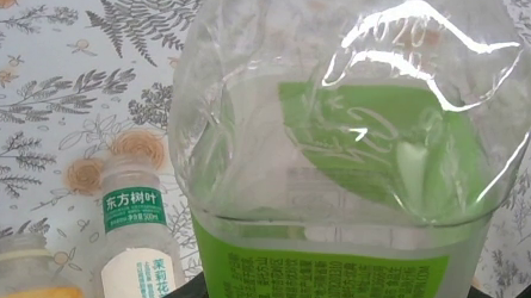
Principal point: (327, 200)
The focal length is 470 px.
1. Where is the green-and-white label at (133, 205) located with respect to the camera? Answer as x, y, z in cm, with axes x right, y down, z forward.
(-13.4, 0.4, 32.0)
